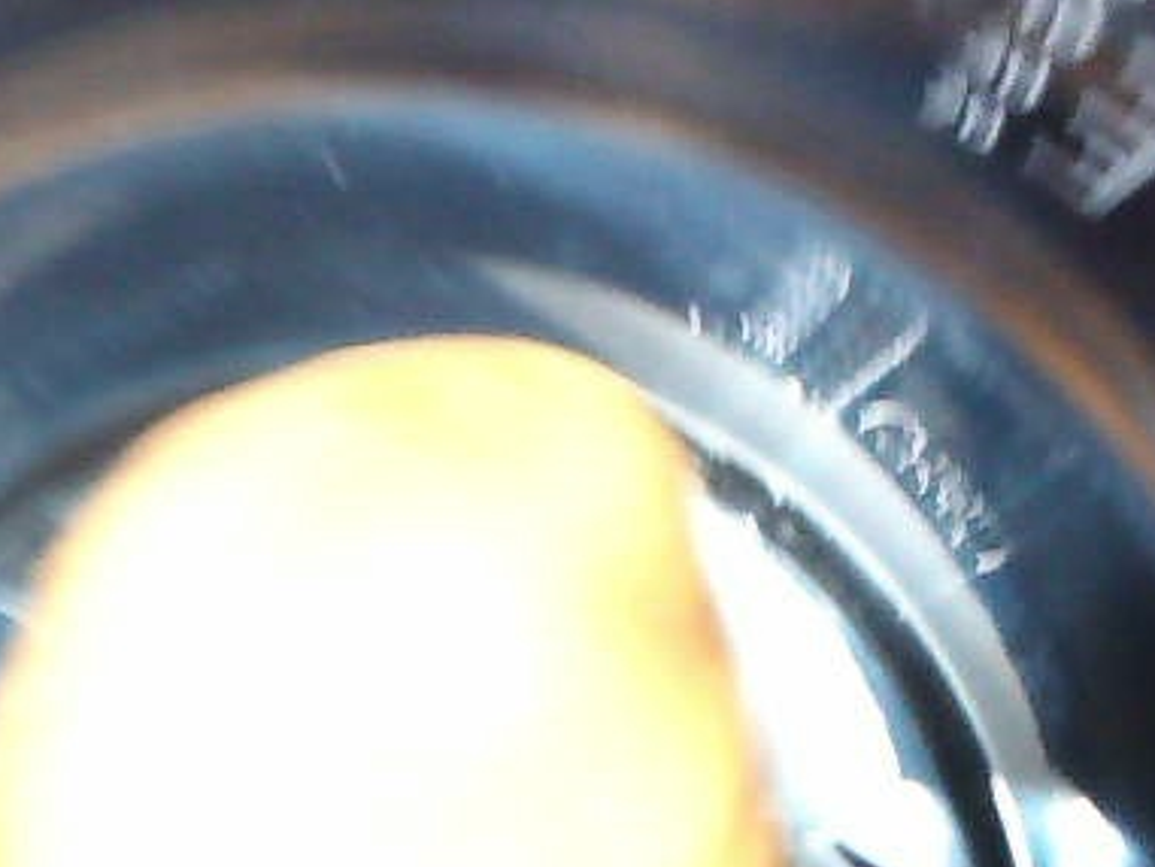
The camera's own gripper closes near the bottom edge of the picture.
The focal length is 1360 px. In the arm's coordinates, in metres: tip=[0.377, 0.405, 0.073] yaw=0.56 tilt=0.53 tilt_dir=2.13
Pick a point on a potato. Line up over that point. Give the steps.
Potato: at (325, 847)
Spot straight below the gripper: (392, 863)
Gap right in the image ≈ -0.006 m
Gap up in the image ≈ 0.002 m
Image right, in the arm's axes = (cos(yaw), sin(yaw)) = (cos(0.56), sin(0.56)) = (0.847, 0.531)
Image up, in the arm's axes = (-sin(yaw), cos(yaw)) = (-0.531, 0.847)
Move = gap right × image right + gap up × image up = -0.006 × (0.847, 0.531) + 0.002 × (-0.531, 0.847) = (-0.006, -0.001) m
Goal = tip + move = (0.377, 0.405) + (-0.006, -0.001) = (0.371, 0.404) m
Distance to move = √((-0.006)² + (-0.001)²) = 0.006 m
Lined up to begin with (within 0.02 m)? 0.006 < 0.02, so yes
